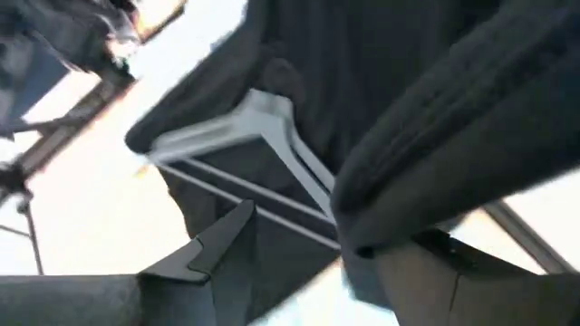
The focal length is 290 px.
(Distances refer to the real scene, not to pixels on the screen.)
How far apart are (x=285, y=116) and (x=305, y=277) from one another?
0.832 feet

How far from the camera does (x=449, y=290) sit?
62 millimetres

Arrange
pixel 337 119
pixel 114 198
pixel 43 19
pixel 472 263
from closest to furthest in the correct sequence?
pixel 472 263 → pixel 43 19 → pixel 337 119 → pixel 114 198

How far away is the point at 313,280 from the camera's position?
1.349ft

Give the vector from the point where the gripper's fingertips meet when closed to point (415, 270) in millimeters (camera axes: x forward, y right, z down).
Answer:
(-35, 22, 9)

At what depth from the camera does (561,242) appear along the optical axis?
0.33 m

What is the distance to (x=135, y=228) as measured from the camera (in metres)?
0.56

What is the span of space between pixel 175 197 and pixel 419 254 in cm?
53.2

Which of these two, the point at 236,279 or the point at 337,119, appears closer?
the point at 236,279

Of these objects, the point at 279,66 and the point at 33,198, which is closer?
the point at 279,66

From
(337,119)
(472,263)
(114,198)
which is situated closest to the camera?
(472,263)

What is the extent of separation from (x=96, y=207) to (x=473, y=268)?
0.71 m

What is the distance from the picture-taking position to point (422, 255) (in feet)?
0.23

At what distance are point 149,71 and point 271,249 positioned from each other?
50.6cm

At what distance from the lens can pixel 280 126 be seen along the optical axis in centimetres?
48.9

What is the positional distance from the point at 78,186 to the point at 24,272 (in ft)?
0.70

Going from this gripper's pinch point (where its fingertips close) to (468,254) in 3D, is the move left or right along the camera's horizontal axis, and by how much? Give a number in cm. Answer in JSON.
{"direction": "right", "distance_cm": 3.1}

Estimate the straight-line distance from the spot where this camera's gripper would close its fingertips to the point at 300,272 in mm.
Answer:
340

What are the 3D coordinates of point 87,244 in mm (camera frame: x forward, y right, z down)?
(593, -408, 166)

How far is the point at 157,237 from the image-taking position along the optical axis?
1.750 ft

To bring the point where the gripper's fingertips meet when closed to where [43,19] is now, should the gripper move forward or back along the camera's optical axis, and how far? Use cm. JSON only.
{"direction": "forward", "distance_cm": 18.1}

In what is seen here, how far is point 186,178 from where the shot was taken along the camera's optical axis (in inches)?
21.52

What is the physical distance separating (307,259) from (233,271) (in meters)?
0.37

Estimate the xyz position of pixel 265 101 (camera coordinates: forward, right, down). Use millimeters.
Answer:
(511, -38, -106)

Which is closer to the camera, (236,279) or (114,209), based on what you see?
(236,279)

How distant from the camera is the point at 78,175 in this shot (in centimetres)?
66.7

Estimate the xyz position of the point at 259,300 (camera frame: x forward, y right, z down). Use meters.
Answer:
(0.427, -0.041, 0.201)
